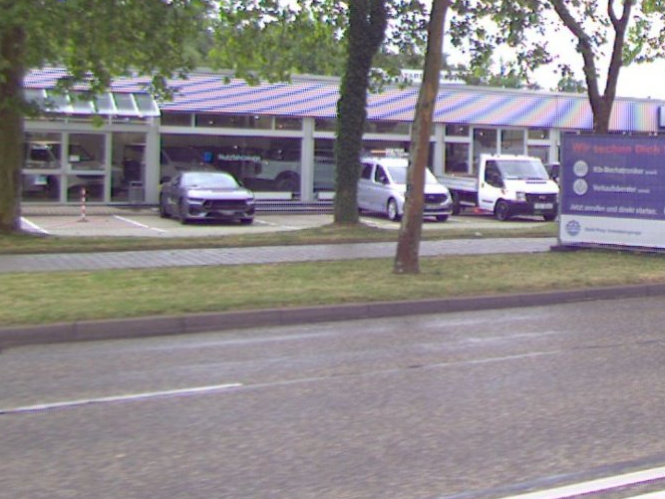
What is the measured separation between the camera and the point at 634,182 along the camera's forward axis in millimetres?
15362

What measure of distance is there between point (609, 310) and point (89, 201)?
918 inches

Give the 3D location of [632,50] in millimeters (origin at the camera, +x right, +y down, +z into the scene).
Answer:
(8325, -5295, 26418)

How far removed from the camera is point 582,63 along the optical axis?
17.9 m

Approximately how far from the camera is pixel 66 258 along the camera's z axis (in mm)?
14476

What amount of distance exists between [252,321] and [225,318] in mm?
296

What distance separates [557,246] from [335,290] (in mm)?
5632

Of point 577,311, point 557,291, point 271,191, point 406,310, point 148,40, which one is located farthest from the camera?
point 271,191

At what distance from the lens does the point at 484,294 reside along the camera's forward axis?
11902 millimetres

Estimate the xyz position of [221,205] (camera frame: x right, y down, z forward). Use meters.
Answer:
(-2.77, -1.15, 26.81)

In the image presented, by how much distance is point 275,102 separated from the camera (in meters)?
33.4

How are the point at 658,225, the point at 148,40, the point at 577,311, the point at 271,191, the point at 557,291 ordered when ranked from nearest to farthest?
the point at 577,311
the point at 557,291
the point at 658,225
the point at 148,40
the point at 271,191

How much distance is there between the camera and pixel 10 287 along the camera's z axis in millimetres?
11756

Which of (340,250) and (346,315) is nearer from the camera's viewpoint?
(346,315)

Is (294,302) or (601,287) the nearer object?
(294,302)

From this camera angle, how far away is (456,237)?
1715 cm

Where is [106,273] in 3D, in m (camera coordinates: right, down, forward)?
(-2.65, 0.24, 12.86)

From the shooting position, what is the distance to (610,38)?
21.3 meters

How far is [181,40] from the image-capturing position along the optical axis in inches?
840

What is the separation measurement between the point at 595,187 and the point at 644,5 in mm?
10521

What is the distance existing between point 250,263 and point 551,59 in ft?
24.4

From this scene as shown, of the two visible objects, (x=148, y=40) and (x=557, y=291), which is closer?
(x=557, y=291)

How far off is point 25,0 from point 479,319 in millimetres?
7337
